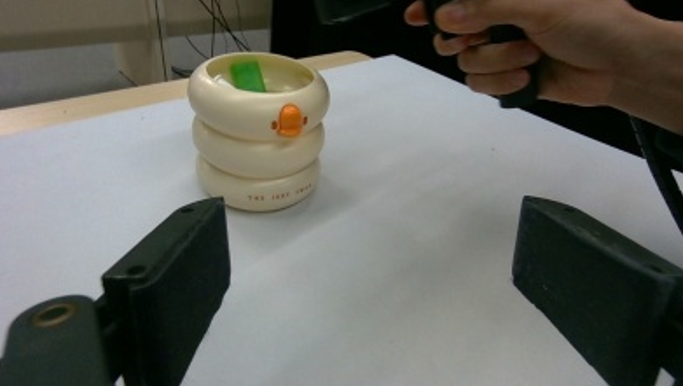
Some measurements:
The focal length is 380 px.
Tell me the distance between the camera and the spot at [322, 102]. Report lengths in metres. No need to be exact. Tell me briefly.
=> Estimated at 0.27 m.
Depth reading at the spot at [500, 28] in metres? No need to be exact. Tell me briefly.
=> Looks like 0.23 m.
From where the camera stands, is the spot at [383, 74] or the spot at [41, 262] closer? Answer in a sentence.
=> The spot at [41, 262] is closer.
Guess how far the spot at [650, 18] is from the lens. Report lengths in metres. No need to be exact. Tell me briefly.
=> 0.20 m or so.
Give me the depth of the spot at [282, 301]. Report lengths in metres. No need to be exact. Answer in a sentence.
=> The depth is 0.24 m.
